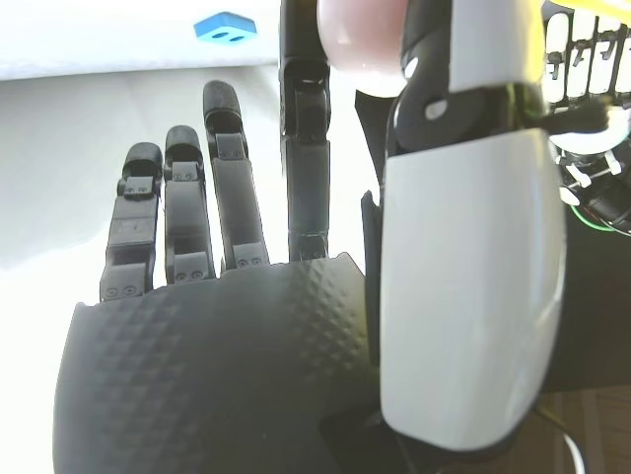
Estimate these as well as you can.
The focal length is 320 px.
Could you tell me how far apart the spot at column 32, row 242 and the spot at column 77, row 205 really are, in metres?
Roughly 0.050 m.

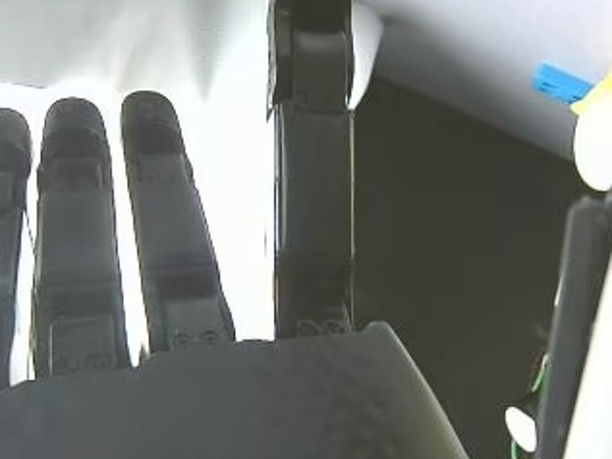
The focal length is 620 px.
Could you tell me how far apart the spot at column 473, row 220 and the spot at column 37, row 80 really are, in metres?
Roughly 0.535 m.

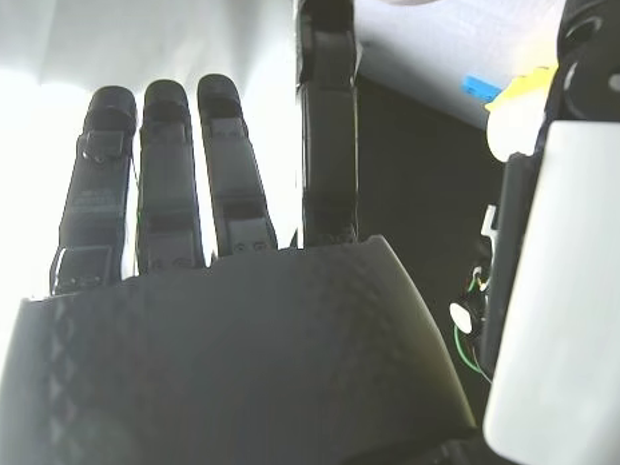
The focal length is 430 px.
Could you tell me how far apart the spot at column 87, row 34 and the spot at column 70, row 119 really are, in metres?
Roughly 0.052 m.

